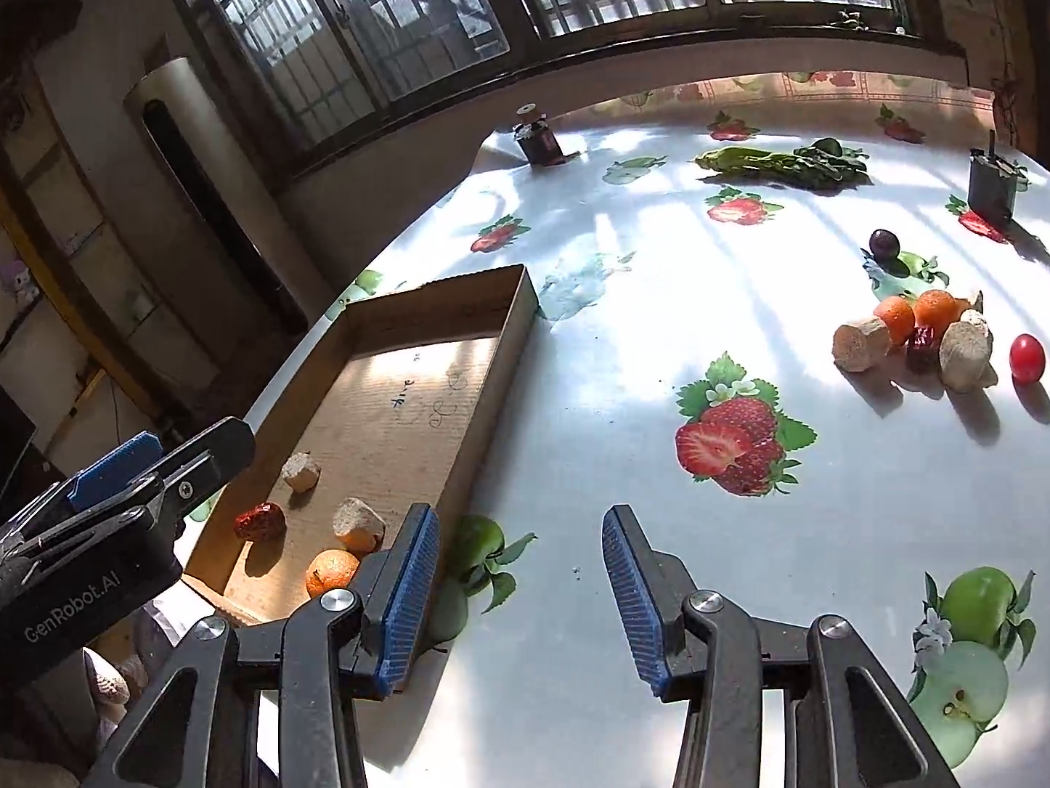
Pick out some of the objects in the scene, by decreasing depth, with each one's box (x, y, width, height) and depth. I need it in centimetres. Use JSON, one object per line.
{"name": "cardboard box", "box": [185, 265, 352, 359], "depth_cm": 32.4}
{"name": "green leafy vegetable", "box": [694, 137, 176, 53], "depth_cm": 31.4}
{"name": "beige root vegetable piece", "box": [281, 452, 40, 42], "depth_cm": 29.0}
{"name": "dried red date", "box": [234, 502, 52, 39], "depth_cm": 26.6}
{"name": "beige root vegetable piece", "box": [333, 497, 53, 59], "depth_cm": 22.8}
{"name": "orange fruit", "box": [306, 549, 53, 49], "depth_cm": 20.6}
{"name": "beige root vegetable piece", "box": [832, 317, 60, 56], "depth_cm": 18.3}

